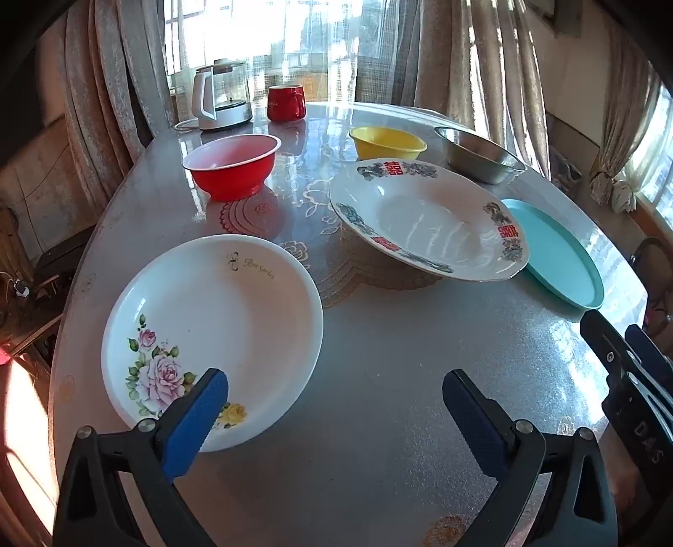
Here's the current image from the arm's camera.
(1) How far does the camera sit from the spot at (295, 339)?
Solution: around 14.5 cm
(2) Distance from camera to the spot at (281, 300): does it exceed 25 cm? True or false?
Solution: false
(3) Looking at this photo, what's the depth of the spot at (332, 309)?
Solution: around 17.7 cm
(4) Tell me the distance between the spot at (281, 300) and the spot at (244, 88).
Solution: around 99.9 cm
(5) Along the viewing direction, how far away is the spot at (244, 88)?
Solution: around 70.6 cm
